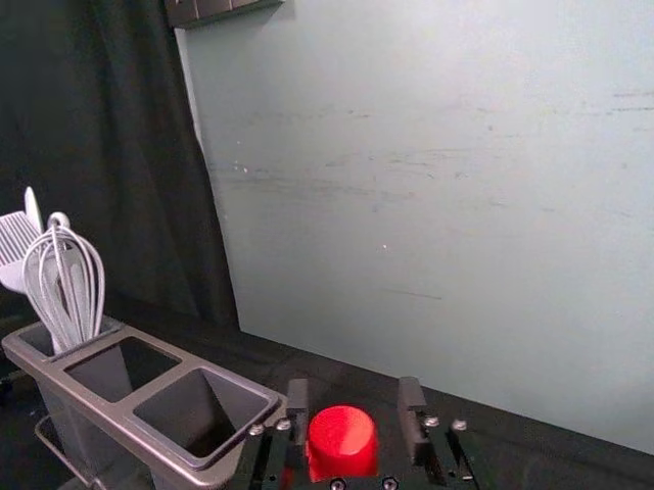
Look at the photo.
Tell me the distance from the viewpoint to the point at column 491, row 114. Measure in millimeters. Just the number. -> 582
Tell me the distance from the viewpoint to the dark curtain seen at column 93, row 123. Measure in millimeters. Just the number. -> 773
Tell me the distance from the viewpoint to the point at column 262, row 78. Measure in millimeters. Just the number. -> 763
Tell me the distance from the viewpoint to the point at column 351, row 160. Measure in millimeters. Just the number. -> 726
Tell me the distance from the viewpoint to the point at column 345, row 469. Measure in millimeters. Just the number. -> 162
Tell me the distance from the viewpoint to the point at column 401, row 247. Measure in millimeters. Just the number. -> 732
